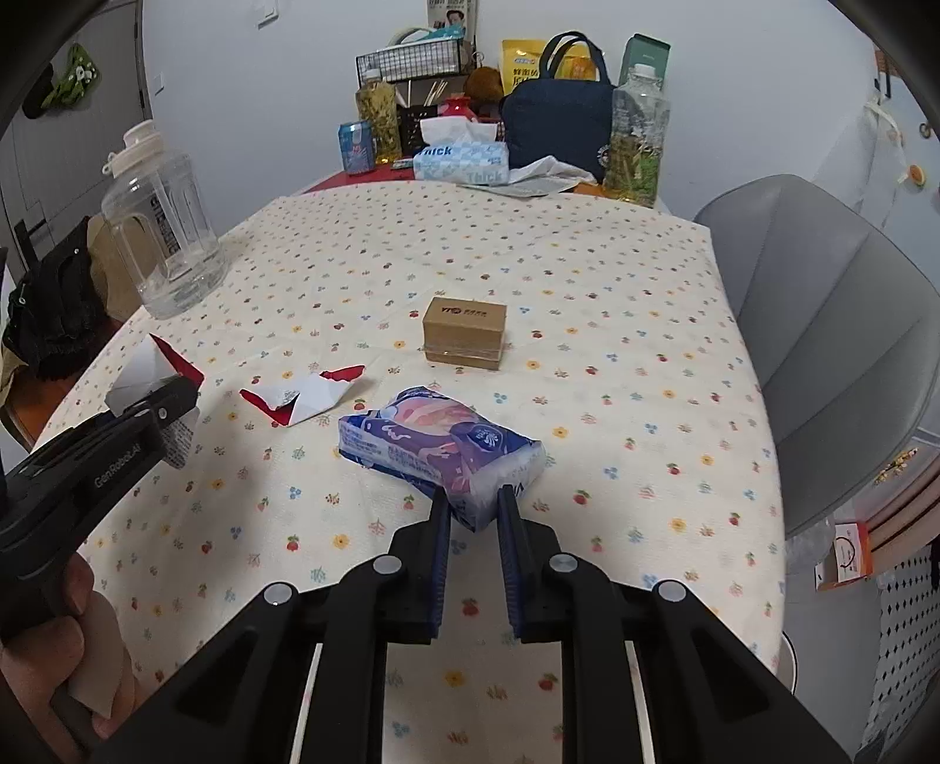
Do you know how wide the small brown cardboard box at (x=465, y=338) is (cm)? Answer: Somewhere near 4.7 centimetres.
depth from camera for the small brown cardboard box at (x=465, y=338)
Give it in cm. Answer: It's roughly 20.3 centimetres from the lens.
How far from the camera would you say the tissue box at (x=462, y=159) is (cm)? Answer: I'd estimate 43.1 centimetres.
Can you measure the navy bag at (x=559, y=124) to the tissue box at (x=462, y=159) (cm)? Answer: roughly 18.3 centimetres
